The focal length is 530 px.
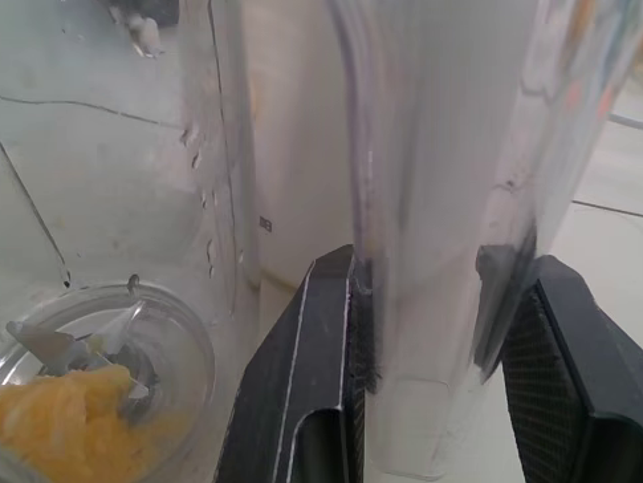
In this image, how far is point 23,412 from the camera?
108 millimetres

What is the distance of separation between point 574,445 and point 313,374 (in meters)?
0.032

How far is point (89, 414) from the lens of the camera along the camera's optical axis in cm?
12.0

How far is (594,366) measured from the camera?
62mm

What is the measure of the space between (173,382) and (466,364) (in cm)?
8.9

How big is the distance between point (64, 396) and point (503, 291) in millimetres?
95

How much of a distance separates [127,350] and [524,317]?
10.6cm

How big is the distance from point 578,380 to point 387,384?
29 mm

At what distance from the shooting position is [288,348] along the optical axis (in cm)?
6.6

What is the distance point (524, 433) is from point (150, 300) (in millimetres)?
108

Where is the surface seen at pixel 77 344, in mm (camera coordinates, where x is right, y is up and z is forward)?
(-61, -26, 134)

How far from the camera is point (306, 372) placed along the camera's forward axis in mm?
63

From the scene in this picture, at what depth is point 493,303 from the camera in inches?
2.83

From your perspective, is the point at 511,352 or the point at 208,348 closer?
the point at 511,352

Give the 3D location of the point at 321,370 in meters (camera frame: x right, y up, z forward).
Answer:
(0.000, -0.015, 0.063)

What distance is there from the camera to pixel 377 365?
79 millimetres

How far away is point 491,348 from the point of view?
7.8 centimetres

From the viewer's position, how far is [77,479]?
0.366ft

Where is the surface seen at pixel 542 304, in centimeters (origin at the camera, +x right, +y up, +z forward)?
(3.0, -0.9, 7.1)
